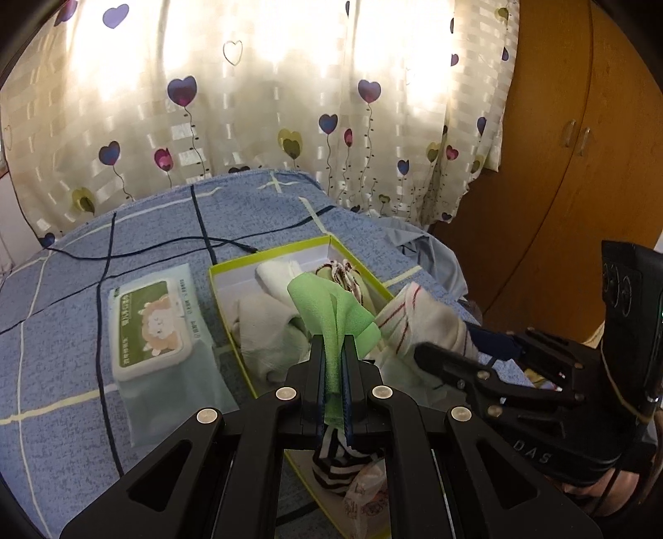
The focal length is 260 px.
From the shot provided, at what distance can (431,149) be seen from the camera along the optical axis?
680 millimetres

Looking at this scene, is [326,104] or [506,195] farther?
[506,195]

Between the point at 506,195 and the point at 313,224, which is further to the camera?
the point at 506,195

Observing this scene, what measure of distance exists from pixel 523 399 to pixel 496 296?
95.3 centimetres

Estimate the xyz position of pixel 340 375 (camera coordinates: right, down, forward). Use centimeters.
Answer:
(0.5, 4.3, 10.7)

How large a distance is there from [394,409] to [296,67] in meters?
0.564

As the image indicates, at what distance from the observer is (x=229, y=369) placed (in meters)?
0.204

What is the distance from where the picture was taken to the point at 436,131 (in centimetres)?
63.5

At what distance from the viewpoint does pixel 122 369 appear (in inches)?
4.61

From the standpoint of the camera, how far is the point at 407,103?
0.530 metres

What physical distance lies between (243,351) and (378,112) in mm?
644

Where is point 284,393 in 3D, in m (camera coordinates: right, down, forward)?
(-0.015, 0.038, 0.078)

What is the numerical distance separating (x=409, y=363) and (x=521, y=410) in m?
0.080

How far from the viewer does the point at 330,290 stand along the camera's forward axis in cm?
13.7

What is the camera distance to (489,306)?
2.924 feet

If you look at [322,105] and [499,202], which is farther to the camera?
[499,202]

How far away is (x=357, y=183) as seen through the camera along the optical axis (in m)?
0.712

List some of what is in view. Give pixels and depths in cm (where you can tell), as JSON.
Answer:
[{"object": "green cloth", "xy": [331, 307], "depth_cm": 12.6}, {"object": "blue checked bedspread", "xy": [62, 331]}, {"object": "black cable", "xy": [186, 238]}, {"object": "green-rimmed box", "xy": [216, 273], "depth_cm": 25.0}, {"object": "wooden wardrobe", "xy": [559, 165]}]
